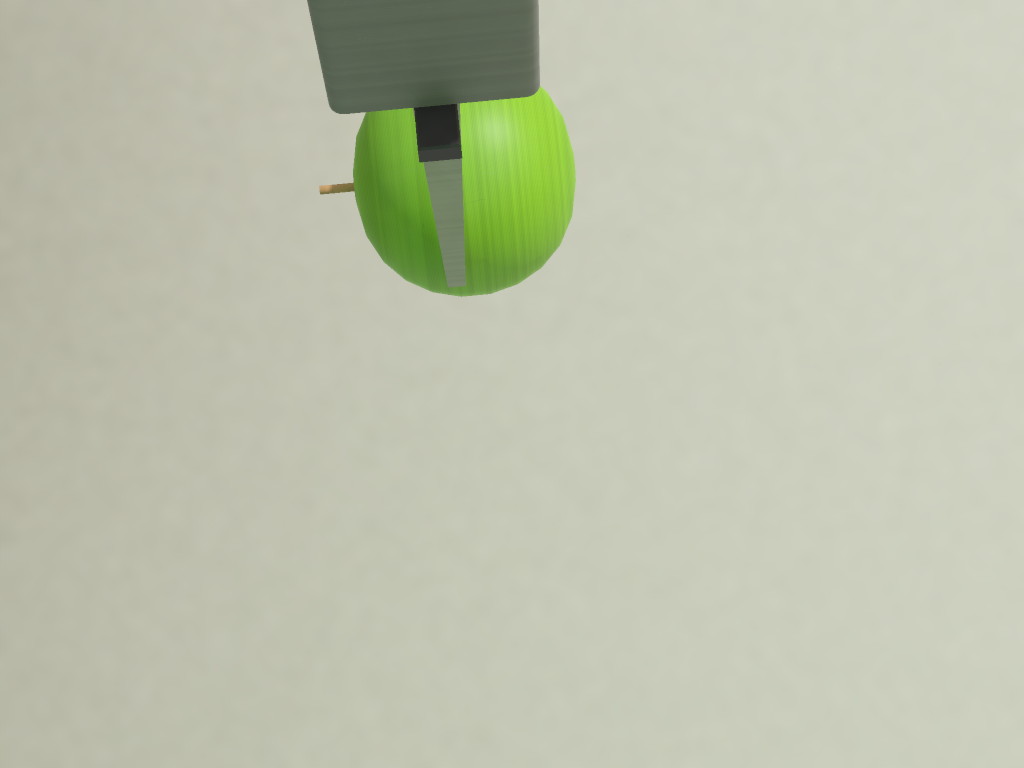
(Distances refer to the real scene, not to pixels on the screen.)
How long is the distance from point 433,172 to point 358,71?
0.227 ft

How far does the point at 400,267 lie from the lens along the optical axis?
54.6 centimetres

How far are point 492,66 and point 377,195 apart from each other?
0.446 ft

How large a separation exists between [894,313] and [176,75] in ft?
1.997

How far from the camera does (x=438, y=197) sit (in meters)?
0.480

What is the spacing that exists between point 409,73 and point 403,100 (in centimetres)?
1.1

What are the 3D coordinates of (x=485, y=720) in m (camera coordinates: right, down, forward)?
(-0.019, 0.239, 1.377)

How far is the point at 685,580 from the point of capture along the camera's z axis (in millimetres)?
1415

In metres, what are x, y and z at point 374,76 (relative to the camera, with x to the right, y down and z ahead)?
(-0.029, -0.064, 0.402)

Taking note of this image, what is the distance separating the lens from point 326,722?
1.378 m

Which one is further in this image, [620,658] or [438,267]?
[620,658]

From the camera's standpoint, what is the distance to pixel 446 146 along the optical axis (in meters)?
0.412

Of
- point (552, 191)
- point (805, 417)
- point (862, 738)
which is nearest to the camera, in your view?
point (552, 191)

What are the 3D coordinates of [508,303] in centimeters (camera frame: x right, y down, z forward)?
(-0.3, -6.2, 150.0)

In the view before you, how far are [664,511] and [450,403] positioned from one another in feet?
0.596

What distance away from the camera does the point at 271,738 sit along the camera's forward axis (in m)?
1.374

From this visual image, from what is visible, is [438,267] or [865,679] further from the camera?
[865,679]

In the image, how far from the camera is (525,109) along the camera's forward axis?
0.532 metres

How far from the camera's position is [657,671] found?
1.389 metres

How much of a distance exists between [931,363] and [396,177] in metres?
1.013

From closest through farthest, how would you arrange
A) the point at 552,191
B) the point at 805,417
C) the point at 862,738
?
the point at 552,191, the point at 862,738, the point at 805,417

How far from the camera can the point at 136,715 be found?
4.532 feet
